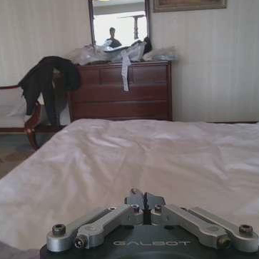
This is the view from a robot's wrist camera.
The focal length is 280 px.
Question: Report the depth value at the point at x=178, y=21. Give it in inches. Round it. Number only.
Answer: 127

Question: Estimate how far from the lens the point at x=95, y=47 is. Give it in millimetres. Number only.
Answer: 3178

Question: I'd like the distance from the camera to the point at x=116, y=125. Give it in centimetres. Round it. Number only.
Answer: 154

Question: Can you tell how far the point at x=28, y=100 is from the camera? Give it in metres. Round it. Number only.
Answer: 2.93

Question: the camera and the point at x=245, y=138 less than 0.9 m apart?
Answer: No

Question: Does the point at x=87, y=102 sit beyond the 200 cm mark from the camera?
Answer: Yes

